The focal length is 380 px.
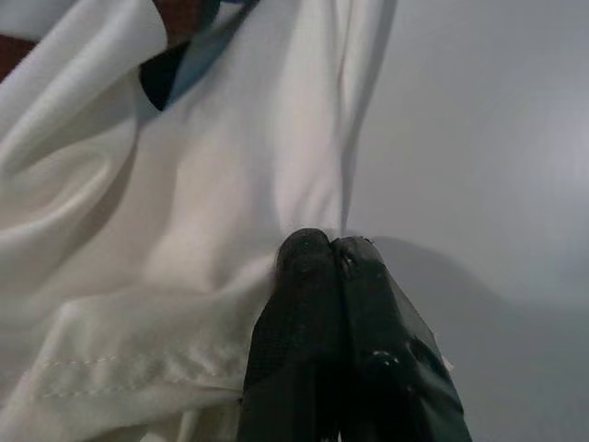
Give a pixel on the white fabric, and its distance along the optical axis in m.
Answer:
[184, 230], 0.096 m

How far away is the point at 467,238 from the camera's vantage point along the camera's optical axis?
111 mm

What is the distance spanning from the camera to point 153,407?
0.262 feet

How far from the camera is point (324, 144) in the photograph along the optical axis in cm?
10.3

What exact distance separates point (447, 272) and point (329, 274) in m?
0.054

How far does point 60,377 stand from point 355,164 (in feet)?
0.300

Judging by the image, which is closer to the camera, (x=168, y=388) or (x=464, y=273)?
(x=168, y=388)

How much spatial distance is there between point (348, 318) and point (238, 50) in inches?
3.17

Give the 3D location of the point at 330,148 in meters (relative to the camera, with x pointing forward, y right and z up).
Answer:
(0.103, 0.009, 0.020)

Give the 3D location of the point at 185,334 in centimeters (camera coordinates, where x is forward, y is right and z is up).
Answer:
(8.4, -2.5, -2.5)

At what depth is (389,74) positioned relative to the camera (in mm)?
111

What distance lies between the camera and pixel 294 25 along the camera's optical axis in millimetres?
110

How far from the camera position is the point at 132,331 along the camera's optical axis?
8.0cm

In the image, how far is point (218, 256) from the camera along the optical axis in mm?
93

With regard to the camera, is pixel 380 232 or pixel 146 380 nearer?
pixel 146 380

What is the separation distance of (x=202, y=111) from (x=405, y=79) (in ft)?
0.202

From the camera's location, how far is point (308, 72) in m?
0.104
